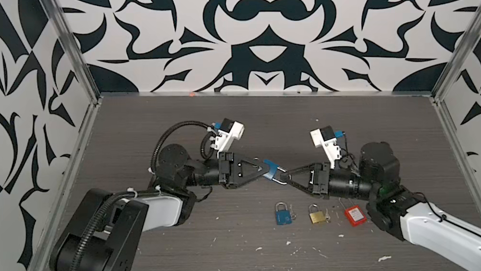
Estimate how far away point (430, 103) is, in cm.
125.2
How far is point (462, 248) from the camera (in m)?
0.523
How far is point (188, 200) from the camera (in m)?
0.738
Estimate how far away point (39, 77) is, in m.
0.967
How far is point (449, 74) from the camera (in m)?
1.199
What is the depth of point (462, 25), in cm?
108.8
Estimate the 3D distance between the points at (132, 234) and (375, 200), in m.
0.422
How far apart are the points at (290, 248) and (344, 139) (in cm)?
32.5
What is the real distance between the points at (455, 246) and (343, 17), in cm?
73.6
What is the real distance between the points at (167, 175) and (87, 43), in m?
0.669
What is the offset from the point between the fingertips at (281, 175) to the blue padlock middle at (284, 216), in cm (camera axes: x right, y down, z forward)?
2.3, 12.8, 18.5
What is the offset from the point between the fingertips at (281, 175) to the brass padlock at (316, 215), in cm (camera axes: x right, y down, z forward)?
11.0, 12.9, 19.8
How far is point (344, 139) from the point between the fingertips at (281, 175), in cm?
15.1
